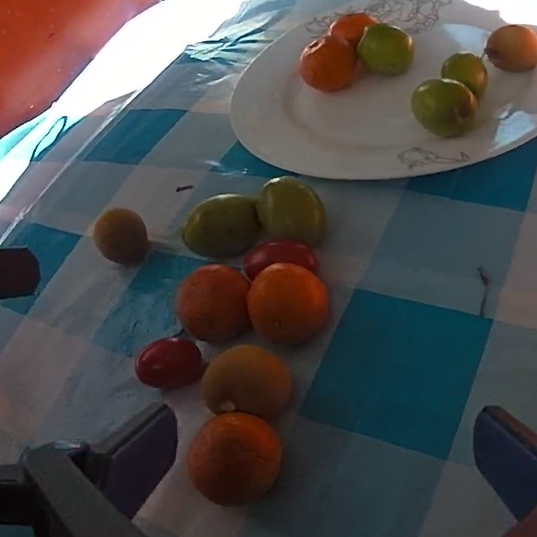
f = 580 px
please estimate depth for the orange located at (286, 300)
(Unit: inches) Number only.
8.1
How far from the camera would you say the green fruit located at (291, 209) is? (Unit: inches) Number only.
9.5
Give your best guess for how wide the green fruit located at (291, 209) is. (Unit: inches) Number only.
1.2
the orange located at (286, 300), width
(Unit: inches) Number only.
1.2
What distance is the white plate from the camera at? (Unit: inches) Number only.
11.4
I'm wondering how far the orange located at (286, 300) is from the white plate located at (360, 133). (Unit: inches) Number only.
4.7
